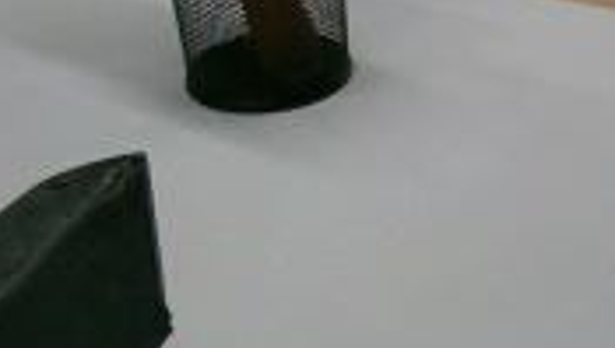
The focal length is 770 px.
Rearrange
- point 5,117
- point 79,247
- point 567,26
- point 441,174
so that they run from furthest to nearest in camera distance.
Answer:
point 567,26
point 5,117
point 441,174
point 79,247

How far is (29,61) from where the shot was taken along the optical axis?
0.44m

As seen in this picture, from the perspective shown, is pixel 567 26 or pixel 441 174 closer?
pixel 441 174

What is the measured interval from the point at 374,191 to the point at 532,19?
19.6cm

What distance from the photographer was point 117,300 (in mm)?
90

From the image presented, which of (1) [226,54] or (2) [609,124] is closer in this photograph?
(2) [609,124]

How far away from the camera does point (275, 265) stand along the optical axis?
26.7 centimetres

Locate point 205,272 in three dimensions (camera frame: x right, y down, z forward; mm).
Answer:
(-33, 33, 268)

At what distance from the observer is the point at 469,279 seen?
248 mm

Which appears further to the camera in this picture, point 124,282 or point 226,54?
point 226,54

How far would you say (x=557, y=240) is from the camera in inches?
10.15

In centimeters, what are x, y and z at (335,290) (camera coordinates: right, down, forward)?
(1.0, 3.7, 25.2)

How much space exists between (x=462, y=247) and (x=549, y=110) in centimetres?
10.9

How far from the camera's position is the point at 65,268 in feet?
0.26

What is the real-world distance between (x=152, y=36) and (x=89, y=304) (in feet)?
1.27

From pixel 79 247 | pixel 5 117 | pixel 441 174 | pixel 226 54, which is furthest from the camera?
pixel 5 117

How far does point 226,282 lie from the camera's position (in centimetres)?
26.2

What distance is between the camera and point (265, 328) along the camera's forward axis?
24.1cm

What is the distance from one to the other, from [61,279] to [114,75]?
34.8 cm

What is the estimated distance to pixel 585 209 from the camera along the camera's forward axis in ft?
0.89

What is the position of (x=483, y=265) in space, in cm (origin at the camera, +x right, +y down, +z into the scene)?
(5.9, 3.1, 25.2)

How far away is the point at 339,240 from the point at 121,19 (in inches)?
10.65
